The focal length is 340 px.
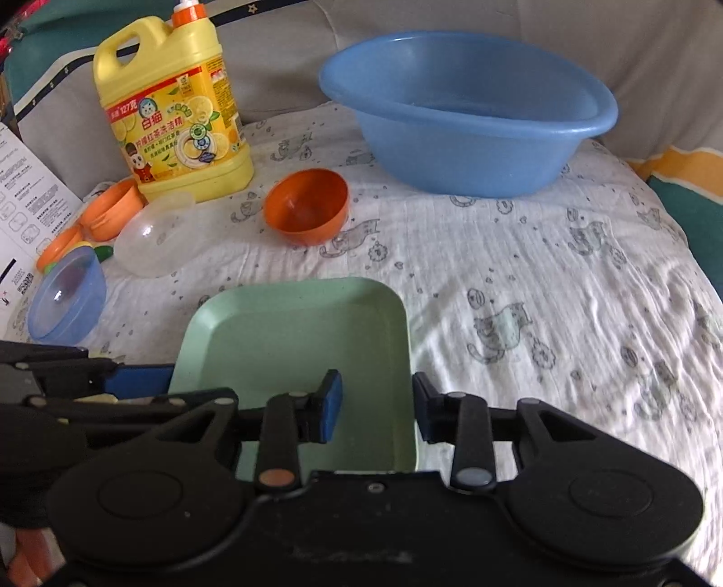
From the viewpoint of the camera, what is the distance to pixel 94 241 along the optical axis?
310 mm

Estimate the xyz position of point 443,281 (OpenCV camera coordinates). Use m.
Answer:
(0.045, -0.011, 0.217)

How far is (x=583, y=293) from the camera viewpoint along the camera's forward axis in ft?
0.643

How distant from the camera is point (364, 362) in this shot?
166 millimetres

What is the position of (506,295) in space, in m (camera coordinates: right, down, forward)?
(0.084, -0.002, 0.203)

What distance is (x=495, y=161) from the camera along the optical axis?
218 millimetres

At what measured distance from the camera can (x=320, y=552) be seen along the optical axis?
0.039 meters

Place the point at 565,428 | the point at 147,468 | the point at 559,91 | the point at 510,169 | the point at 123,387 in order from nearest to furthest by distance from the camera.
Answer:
the point at 147,468
the point at 565,428
the point at 123,387
the point at 510,169
the point at 559,91

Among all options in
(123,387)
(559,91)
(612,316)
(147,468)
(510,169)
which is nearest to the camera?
(147,468)

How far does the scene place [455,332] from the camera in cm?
19.1

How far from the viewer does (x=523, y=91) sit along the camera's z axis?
0.312 m

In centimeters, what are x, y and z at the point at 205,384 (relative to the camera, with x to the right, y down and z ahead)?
(-9.5, 4.8, 16.8)

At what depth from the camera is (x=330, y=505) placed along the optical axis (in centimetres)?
5.0

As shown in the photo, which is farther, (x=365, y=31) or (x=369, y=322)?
(x=365, y=31)

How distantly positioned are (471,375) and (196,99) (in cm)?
32.2

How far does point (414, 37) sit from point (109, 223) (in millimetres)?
425

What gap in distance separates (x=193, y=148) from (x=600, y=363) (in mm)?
385

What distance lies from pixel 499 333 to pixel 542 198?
15.0 centimetres

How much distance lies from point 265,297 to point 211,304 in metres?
0.036

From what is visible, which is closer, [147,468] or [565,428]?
[147,468]

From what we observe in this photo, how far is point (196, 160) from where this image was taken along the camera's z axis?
28.8 cm

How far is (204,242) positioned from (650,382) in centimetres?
36.0

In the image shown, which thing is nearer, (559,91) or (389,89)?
(559,91)
